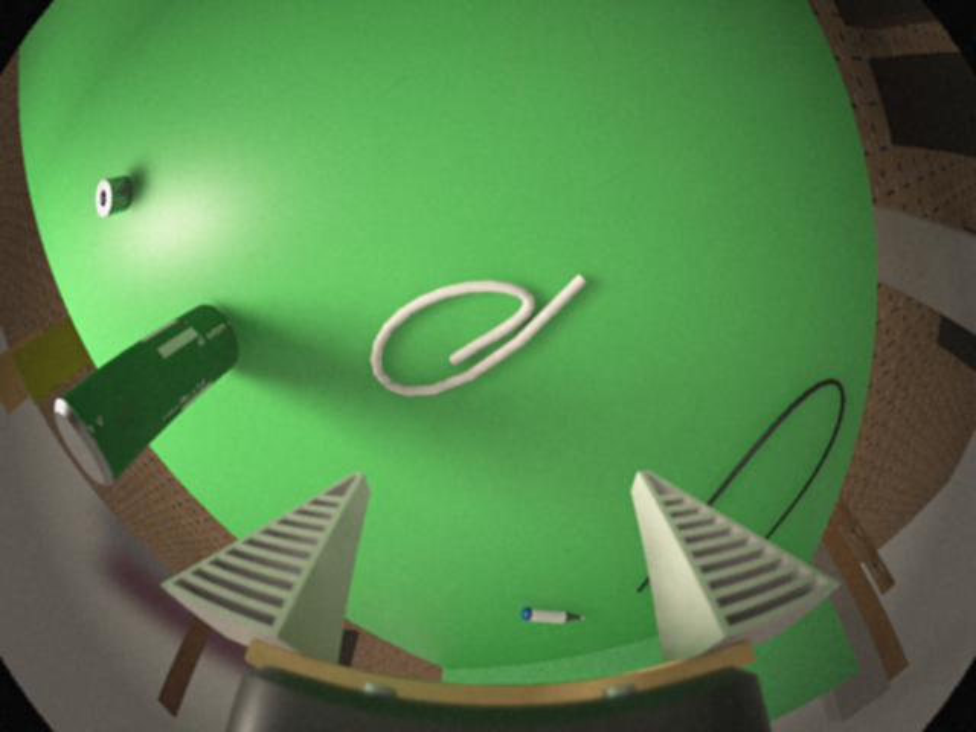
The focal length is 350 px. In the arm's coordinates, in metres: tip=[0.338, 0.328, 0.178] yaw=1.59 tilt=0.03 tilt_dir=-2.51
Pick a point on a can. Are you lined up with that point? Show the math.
Can: pixel (144, 391)
Spot straight below the gripper: (503, 335)
Error right in the picture ~ -0.180 m
Error up in the picture ~ 0.012 m (measured in the arm's xy plane; from this camera angle, the point appears below the landing spot)
Picture right, in the arm's axes = (cos(yaw), sin(yaw)) = (cos(1.59), sin(1.59)) = (-0.019, 1.000)
Picture up, in the arm's axes = (-sin(yaw), cos(yaw)) = (-1.000, -0.019)
Move = error right * picture right + error up * picture up = -0.180 * (-0.019, 1.000) + 0.012 * (-1.000, -0.019) = (-0.009, -0.180) m
Goal = tip + move = (0.338, 0.328) + (-0.009, -0.180) = (0.329, 0.148) m
Length of the move = sqrt((-0.009)**2 + (-0.180)**2) = 0.180 m
Lined up (within 0.02 m)? 0.180 >= 0.02, so no
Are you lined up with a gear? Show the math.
Gear: pixel (125, 200)
Spot straight below the gripper: (503, 335)
Error right in the picture ~ -0.279 m
Error up in the picture ~ 0.125 m
Picture right, in the arm's axes = (cos(yaw), sin(yaw)) = (cos(1.59), sin(1.59)) = (-0.019, 1.000)
Picture up, in the arm's axes = (-sin(yaw), cos(yaw)) = (-1.000, -0.019)
Move = error right * picture right + error up * picture up = -0.279 * (-0.019, 1.000) + 0.125 * (-1.000, -0.019) = (-0.120, -0.281) m
Goal = tip + move = (0.338, 0.328) + (-0.120, -0.281) = (0.218, 0.047) m
Length of the move = sqrt((-0.120)**2 + (-0.281)**2) = 0.306 m
Lined up (within 0.02 m)? 0.306 >= 0.02, so no
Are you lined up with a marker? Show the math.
Marker: pixel (548, 615)
Spot straight below the gripper: (503, 335)
Error right in the picture ~ 0.055 m
Error up in the picture ~ -0.352 m
Picture right, in the arm's axes = (cos(yaw), sin(yaw)) = (cos(1.59), sin(1.59)) = (-0.019, 1.000)
Picture up, in the arm's axes = (-sin(yaw), cos(yaw)) = (-1.000, -0.019)
Move = error right * picture right + error up * picture up = 0.055 * (-0.019, 1.000) + (-0.352) * (-1.000, -0.019) = (0.351, 0.062) m
Goal = tip + move = (0.338, 0.328) + (0.351, 0.062) = (0.689, 0.390) m
Length of the move = sqrt(0.351**2 + 0.062**2) = 0.356 m
Lined up (within 0.02 m)? 0.356 >= 0.02, so no
